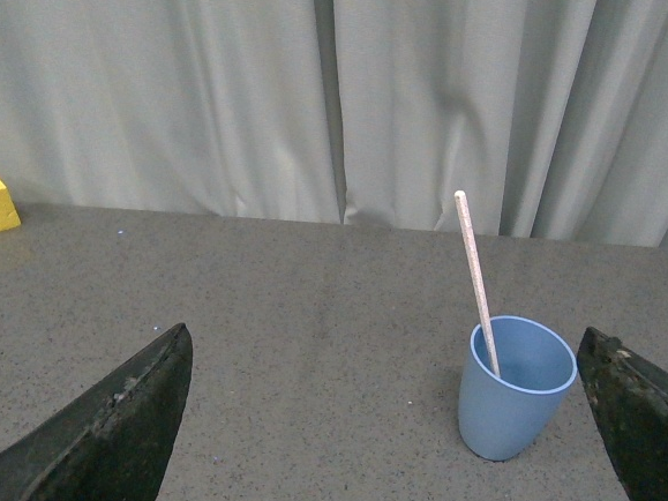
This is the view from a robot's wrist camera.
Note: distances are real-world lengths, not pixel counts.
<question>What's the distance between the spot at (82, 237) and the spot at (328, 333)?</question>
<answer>The straight-line distance between the spot at (82, 237) and the spot at (328, 333) is 38.2cm.</answer>
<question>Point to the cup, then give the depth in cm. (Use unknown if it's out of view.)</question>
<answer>(515, 390), 31.1cm</answer>
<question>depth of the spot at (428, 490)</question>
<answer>Along the camera's viewing axis, the spot at (428, 490) is 35.6cm out.</answer>
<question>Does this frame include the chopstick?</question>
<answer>yes</answer>
